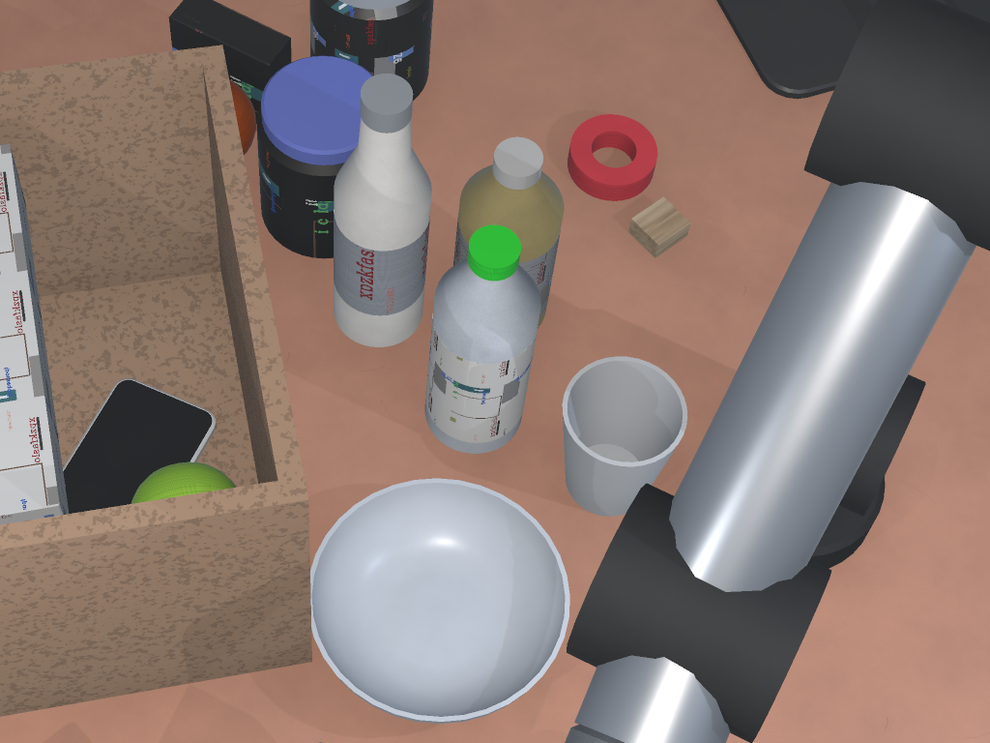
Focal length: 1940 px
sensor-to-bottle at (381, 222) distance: 3.8 feet
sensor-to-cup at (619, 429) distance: 4.1 feet
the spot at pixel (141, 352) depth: 4.2 feet
